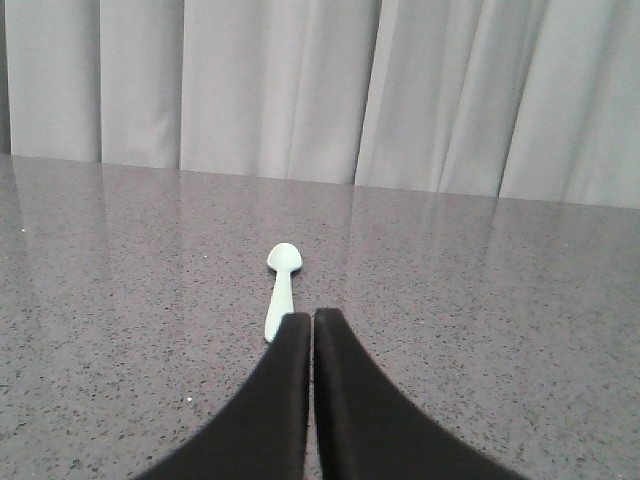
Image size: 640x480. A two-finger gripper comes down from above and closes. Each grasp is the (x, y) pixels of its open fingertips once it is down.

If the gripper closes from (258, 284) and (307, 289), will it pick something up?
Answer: Yes

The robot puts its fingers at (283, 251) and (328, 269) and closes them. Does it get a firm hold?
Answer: No

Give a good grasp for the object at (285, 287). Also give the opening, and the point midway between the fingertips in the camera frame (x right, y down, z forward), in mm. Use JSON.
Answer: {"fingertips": [[261, 287], [302, 289]], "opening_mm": 34, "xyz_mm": [-22, 59, 422]}

